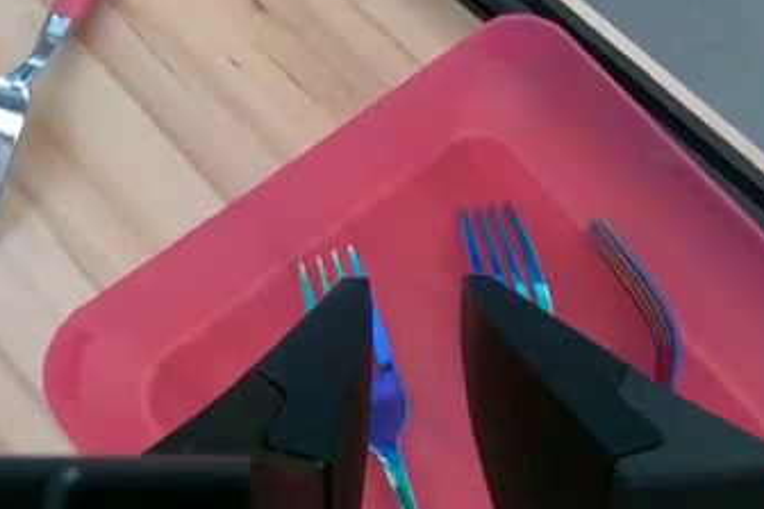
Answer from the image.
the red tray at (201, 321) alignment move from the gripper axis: left by 2.6 in, down by 3.3 in
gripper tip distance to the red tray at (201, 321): 6.7 in
